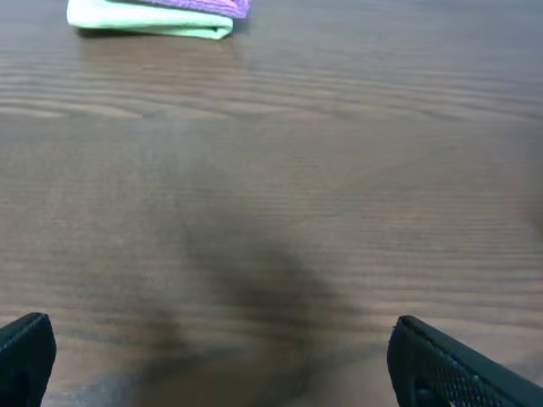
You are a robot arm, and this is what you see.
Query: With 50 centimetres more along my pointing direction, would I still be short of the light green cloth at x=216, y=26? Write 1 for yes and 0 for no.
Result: 0
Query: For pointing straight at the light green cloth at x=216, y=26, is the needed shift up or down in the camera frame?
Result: up
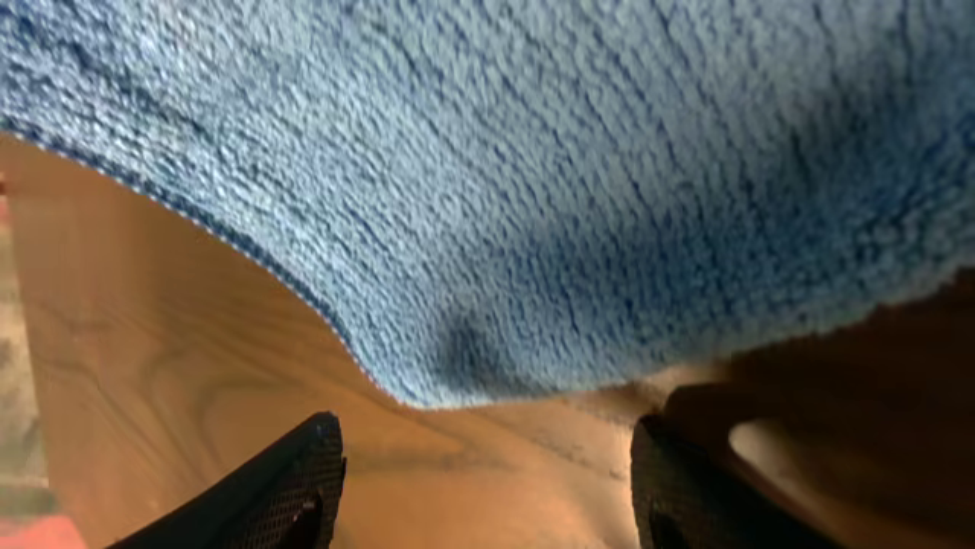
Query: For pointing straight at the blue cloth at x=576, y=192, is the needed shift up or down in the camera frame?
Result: up
